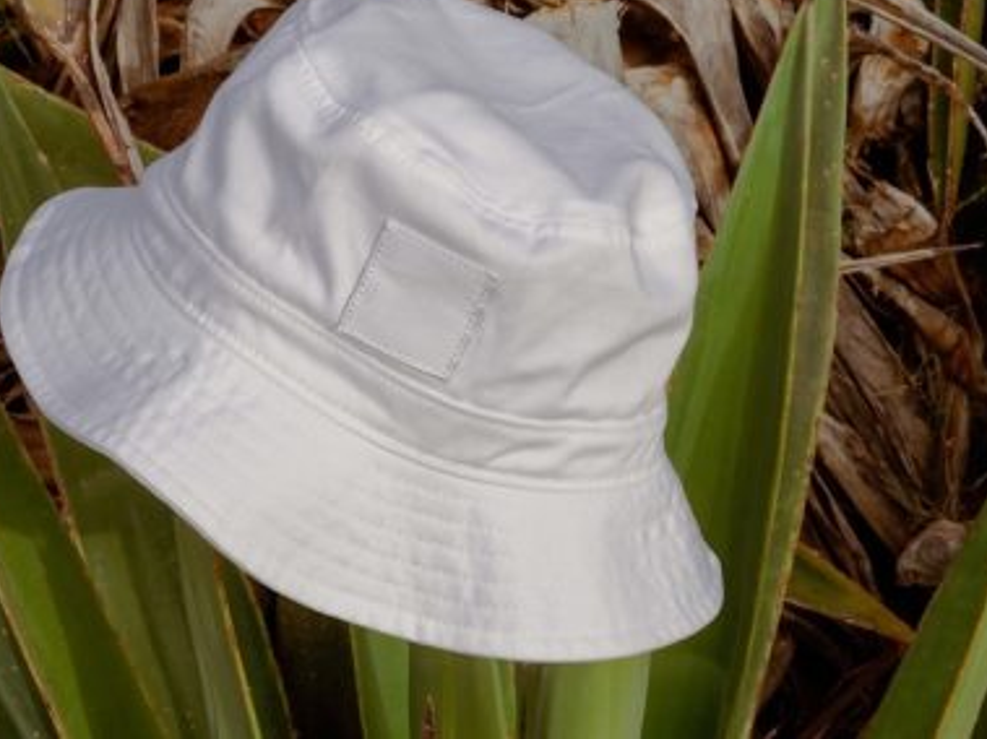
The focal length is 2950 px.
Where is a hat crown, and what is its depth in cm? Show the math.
Location: (451, 201)
Endpoints: (227, 81), (686, 331)
Size in pixels = sqrt((686 - 227)^2 + (331 - 81)^2) = 523 px
True size ≈ 20.7 cm
Depth = focal length * true size / size in pixels = 2950 * 20.7 / 523 = 116.8 cm
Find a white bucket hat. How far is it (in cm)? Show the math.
Location: (397, 331)
Endpoints: (162, 160), (720, 581)
Size in pixels = sqrt((720 - 162)^2 + (581 - 160)^2) = 699 px
True size ≈ 27.7 cm
Depth = focal length * true size / size in pixels = 2950 * 27.7 / 699 = 116.9 cm
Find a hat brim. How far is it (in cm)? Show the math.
Location: (334, 472)
Endpoints: (1, 295), (678, 638)
Size in pixels = sqrt((678 - 1)^2 + (638 - 295)^2) = 759 px
True size ≈ 29.9 cm
Depth = focal length * true size / size in pixels = 2950 * 29.9 / 759 = 116.2 cm
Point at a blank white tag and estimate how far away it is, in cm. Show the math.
Location: (417, 300)
Endpoints: (368, 258), (467, 344)
Size in pixels = sqrt((467 - 368)^2 + (344 - 258)^2) = 131 px
True size ≈ 5.1 cm
Depth = focal length * true size / size in pixels = 2950 * 5.1 / 131 = 114.8 cm
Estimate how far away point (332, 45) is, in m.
1.20
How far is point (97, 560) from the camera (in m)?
1.55
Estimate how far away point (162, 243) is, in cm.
119.9
